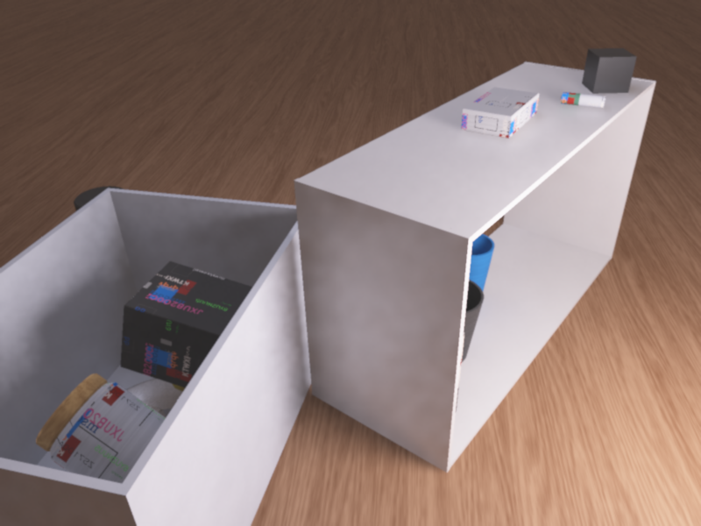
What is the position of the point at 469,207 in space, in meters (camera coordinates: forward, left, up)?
(0.515, -0.103, 0.048)

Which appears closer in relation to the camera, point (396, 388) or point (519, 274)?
point (396, 388)

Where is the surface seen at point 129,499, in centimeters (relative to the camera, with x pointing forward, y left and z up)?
(35.9, 13.4, -14.3)

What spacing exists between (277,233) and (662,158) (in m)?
0.994

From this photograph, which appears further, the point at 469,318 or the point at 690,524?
the point at 469,318

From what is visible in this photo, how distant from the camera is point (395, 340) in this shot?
22.87 inches

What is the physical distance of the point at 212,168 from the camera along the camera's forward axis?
130.9 centimetres

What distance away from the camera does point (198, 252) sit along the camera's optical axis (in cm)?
73.1

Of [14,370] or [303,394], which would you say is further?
[303,394]

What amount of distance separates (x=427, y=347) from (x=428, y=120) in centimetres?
28.8

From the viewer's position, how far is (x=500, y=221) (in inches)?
42.33

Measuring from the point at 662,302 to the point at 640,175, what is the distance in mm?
456

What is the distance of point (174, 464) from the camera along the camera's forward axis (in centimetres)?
41.1

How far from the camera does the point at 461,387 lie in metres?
0.721

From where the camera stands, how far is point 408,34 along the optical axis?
238.4 centimetres

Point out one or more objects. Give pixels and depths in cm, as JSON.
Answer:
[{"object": "battery", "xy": [583, 100], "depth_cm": 72.2}, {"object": "jar", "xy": [99, 430], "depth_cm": 49.5}, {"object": "box", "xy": [499, 112], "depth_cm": 64.6}]

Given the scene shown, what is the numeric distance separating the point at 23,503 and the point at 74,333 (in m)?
0.313

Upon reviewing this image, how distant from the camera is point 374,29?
248.6 centimetres
